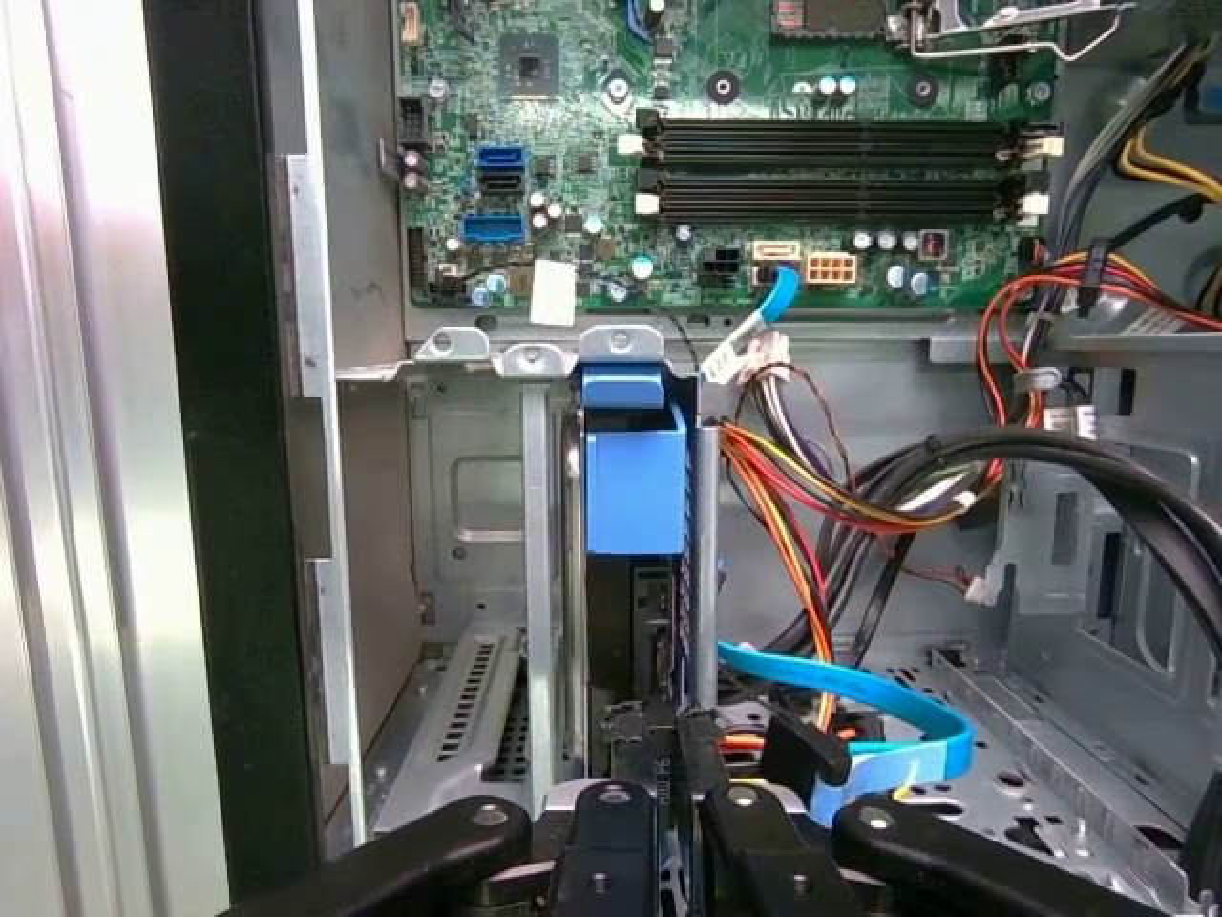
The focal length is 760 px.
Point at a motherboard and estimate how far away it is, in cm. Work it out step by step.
Position in the image: (663, 151)
Endpoints: (400, 156), (1047, 156)
Size in the image = 1047 - 400 = 647 px
Real size ≈ 23.8 cm
Depth = focal length × real size / size in the image = 760 × 23.8 / 647 = 28.0 cm
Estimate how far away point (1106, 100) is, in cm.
29.4
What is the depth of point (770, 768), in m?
0.14
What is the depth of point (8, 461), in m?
0.32
